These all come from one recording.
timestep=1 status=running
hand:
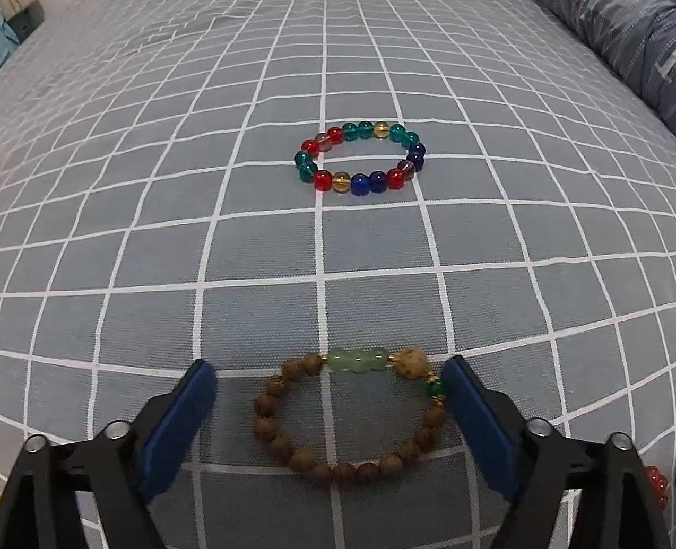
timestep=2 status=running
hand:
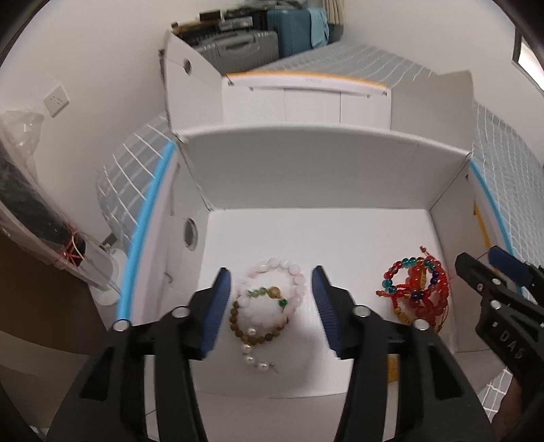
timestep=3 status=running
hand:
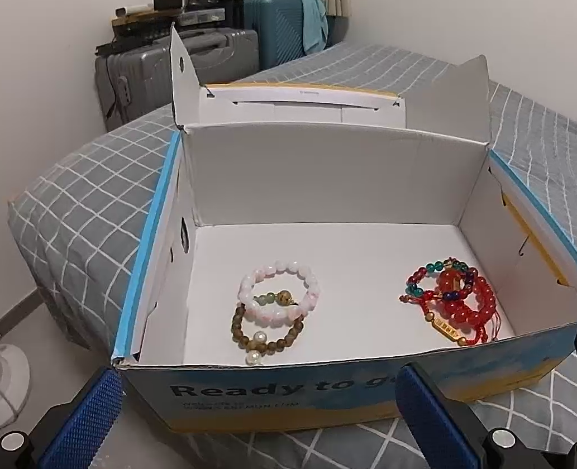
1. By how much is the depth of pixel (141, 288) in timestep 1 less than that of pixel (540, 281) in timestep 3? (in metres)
0.133 meters
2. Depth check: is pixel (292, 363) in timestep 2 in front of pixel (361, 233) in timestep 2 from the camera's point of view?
yes
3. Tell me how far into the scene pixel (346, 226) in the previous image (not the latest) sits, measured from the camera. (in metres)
0.248 meters
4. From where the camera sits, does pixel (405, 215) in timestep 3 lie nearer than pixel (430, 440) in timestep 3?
no
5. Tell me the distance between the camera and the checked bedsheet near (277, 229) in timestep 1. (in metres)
0.144 meters
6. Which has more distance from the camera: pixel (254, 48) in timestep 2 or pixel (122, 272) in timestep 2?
pixel (122, 272) in timestep 2
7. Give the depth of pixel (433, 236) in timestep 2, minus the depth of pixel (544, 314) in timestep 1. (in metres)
0.108 meters
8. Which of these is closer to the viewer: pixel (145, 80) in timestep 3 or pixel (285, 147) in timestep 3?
pixel (285, 147) in timestep 3
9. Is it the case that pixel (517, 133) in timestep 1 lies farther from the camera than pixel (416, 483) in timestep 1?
yes
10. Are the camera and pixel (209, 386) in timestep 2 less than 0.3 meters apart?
yes
